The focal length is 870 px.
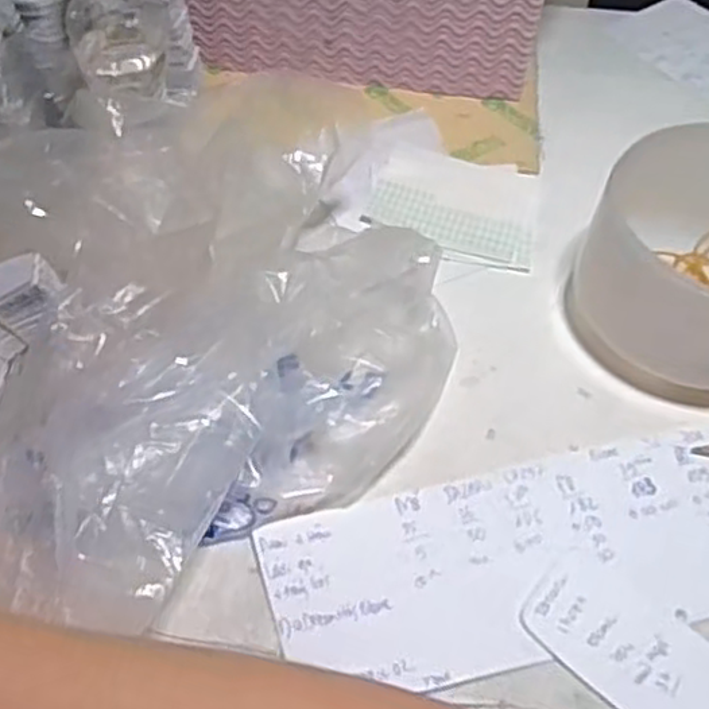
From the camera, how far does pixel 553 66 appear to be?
2.260ft

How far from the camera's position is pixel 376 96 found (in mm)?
645

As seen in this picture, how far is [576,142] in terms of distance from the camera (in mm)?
629

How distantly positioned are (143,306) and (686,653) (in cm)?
29.9

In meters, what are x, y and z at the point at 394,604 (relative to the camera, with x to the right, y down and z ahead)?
(0.015, 0.113, 0.421)

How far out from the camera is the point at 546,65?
0.69 metres

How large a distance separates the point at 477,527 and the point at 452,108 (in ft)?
1.09

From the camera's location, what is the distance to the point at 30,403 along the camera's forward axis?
0.43 metres

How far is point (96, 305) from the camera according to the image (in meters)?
0.45

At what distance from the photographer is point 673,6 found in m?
0.75

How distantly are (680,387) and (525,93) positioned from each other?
27.0cm

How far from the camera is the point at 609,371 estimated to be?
1.691ft

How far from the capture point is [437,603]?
16.69 inches

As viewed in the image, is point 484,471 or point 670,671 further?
point 484,471

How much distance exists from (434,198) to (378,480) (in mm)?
212

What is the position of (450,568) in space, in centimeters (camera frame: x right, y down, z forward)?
(4.1, 9.8, 43.5)

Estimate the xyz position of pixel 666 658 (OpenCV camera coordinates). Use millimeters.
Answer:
(131, 130, 424)

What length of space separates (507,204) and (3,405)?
0.34 m

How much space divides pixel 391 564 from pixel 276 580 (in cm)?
5.5
